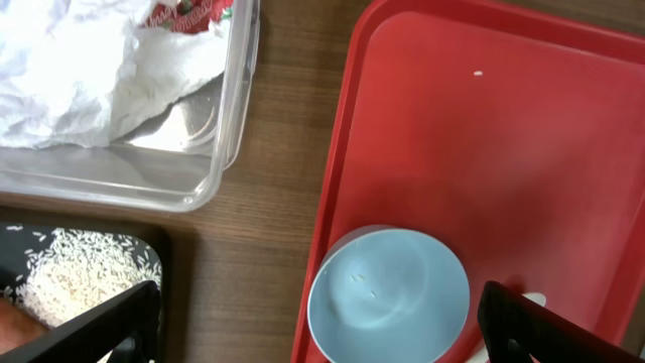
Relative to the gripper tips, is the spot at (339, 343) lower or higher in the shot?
lower
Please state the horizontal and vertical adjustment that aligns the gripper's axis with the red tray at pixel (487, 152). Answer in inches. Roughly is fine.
right: 5 inches, then down: 1 inch
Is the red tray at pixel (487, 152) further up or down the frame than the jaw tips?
up
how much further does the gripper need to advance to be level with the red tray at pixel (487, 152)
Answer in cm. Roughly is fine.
18 centimetres
